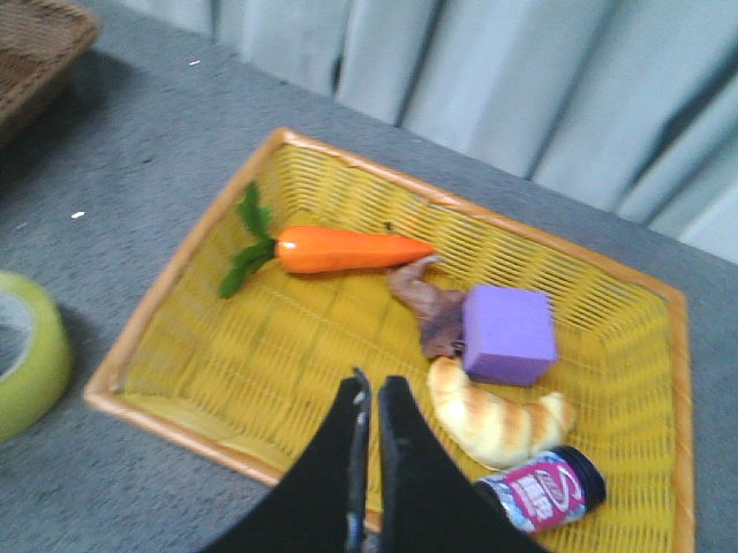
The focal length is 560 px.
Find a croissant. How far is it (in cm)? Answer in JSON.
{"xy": [501, 431], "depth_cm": 41.0}
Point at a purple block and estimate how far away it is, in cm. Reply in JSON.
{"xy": [509, 322], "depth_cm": 44.3}
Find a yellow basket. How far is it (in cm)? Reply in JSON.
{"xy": [234, 377], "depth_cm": 42.9}
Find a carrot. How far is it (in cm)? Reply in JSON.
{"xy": [303, 248], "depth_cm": 47.2}
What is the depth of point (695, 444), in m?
0.494
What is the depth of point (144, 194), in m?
0.525
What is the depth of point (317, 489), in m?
0.074
